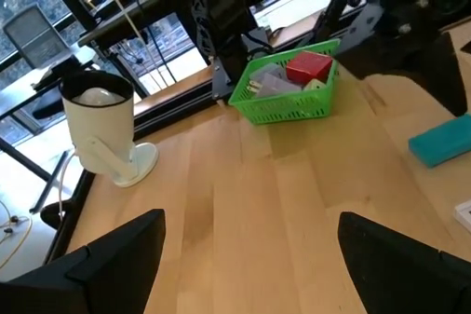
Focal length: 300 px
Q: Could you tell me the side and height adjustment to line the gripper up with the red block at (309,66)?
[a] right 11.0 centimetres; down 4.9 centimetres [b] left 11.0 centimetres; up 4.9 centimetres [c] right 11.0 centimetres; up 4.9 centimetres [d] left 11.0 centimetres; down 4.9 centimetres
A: c
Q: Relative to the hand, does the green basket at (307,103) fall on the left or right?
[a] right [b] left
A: a
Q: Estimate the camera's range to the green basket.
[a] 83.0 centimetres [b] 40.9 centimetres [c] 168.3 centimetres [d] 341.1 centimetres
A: b
